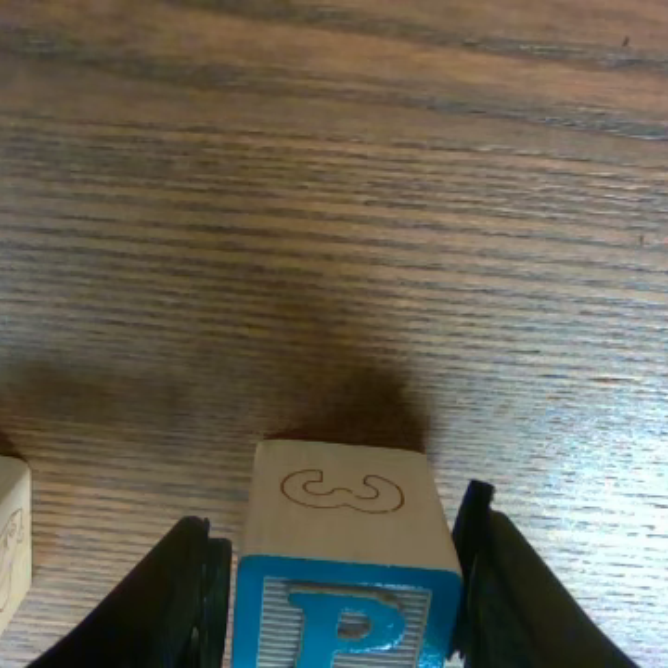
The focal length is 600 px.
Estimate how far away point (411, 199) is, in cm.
9.3
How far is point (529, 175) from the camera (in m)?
0.091
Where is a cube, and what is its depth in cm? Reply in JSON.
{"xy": [347, 602], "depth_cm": 8.0}
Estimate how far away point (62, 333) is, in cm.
10.1
